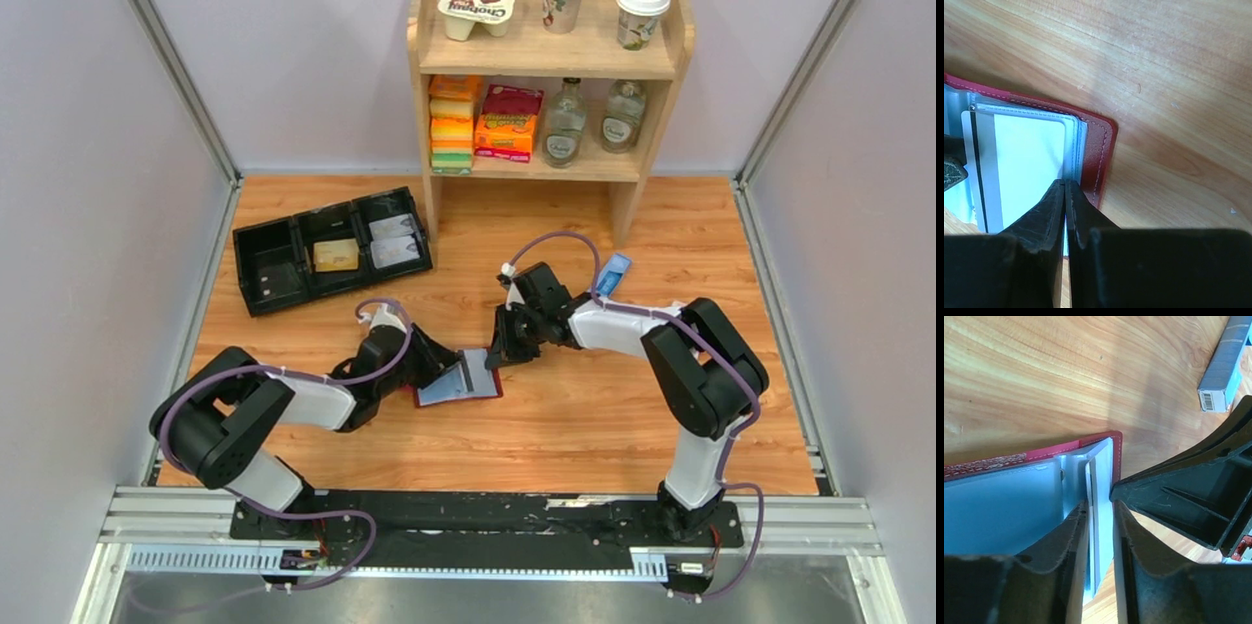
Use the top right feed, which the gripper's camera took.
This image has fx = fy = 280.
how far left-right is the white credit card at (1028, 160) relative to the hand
1.5 cm left
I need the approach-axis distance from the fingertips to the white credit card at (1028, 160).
0.9 cm
